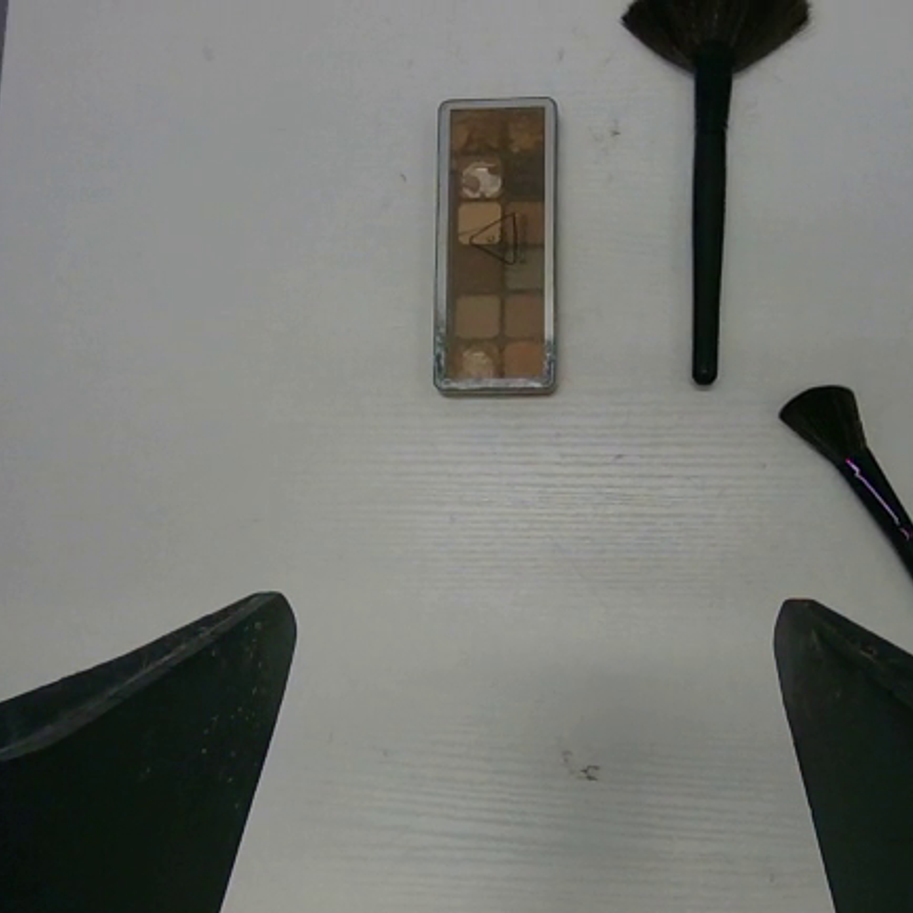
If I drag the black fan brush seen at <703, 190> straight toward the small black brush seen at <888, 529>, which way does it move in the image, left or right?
right

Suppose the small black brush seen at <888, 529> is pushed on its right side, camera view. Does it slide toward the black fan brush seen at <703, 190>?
yes

